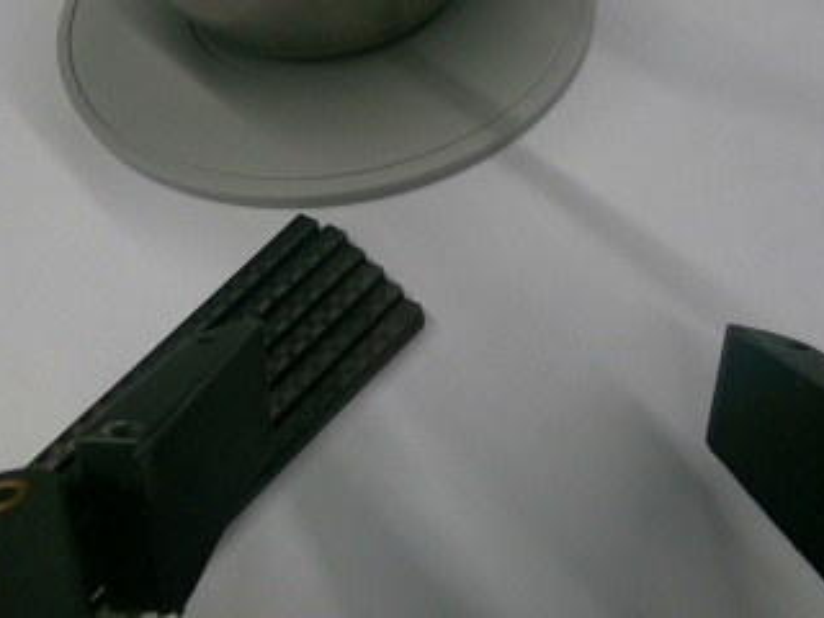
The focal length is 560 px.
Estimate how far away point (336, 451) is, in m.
0.112
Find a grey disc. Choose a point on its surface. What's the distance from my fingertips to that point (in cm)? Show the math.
Where the fingertips would meet: at (478, 341), depth ≈ 11.2 cm
Grey disc: at (251, 130), depth ≈ 14.5 cm
Ahead = object depth - fingertip depth = 14.5 - 11.2 = 3.3 cm
Right of the fingertips ≈ -5.7 cm
Down from the fingertips ≈ -5.3 cm
Total distance = √(ahead² + right² + down²) = √(3.3² + (-5.7)² + (-5.3)²) = 8.5 cm
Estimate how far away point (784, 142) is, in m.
0.143
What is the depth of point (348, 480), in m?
0.109
